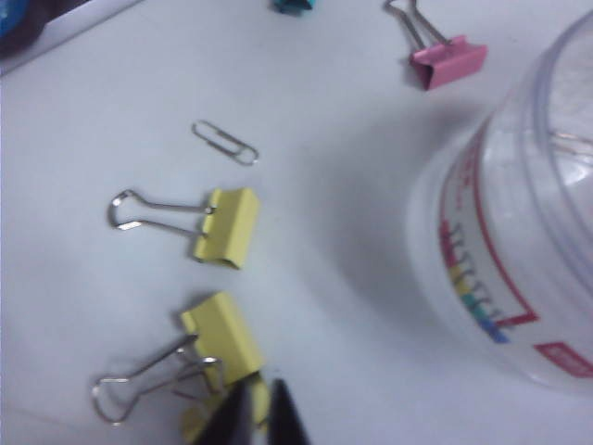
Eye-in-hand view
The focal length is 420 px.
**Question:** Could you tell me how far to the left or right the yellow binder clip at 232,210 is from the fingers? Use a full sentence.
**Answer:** The horizontal offset in the image from the tool tip to the yellow binder clip at 232,210 is 0.015 m to the left.

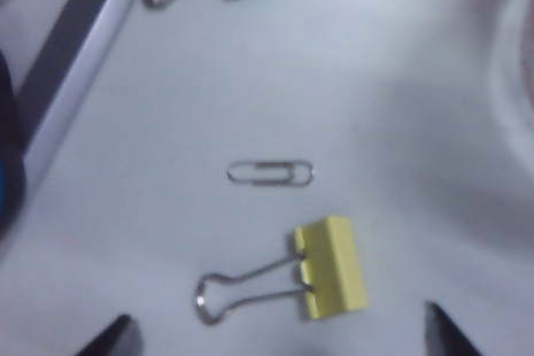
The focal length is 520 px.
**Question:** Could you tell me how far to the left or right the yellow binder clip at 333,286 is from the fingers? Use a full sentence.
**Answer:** The horizontal offset in the image from the tool tip to the yellow binder clip at 333,286 is 0.009 m to the right.

